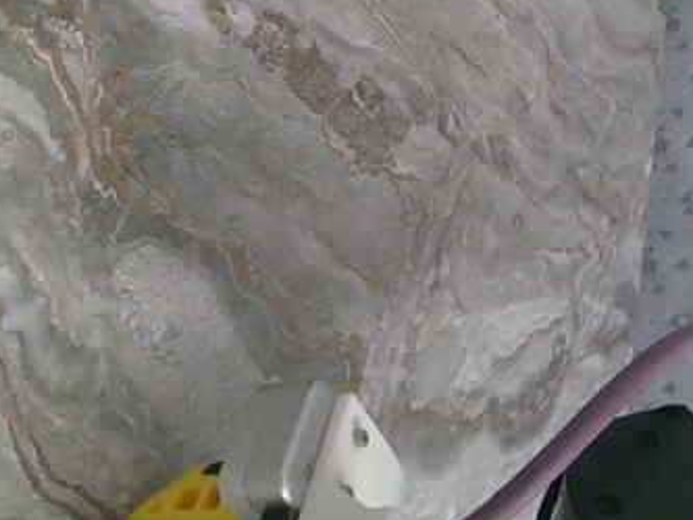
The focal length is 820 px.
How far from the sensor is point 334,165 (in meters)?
0.40

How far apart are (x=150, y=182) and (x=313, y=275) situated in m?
0.10

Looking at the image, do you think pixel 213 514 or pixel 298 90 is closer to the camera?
pixel 213 514

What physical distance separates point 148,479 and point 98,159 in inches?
5.14

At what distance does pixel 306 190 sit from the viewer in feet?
1.25

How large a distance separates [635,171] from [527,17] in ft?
0.73

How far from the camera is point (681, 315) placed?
30.42 inches

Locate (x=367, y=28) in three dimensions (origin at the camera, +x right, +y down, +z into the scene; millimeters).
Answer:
(10, -116, 401)

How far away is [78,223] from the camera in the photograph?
291 millimetres

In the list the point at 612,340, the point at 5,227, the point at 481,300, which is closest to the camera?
the point at 5,227

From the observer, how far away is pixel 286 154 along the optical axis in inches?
14.51

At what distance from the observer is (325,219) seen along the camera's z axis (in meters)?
0.39

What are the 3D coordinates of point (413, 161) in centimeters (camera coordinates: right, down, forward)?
(3.6, -5.4, 44.4)

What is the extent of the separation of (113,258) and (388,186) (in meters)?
0.17

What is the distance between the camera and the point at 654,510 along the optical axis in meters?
0.21

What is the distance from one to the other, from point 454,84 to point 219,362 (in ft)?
0.72

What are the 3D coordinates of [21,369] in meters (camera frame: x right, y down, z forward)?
(-0.112, 0.038, 0.281)

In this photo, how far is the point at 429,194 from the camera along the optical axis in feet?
1.51

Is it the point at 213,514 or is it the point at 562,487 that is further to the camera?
the point at 213,514

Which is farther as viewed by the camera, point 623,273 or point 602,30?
point 623,273

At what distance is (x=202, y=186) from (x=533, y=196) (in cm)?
28.8

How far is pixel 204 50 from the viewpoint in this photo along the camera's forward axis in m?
0.33

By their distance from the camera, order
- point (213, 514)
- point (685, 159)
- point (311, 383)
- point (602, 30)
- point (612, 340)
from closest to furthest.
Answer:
point (311, 383)
point (213, 514)
point (602, 30)
point (612, 340)
point (685, 159)
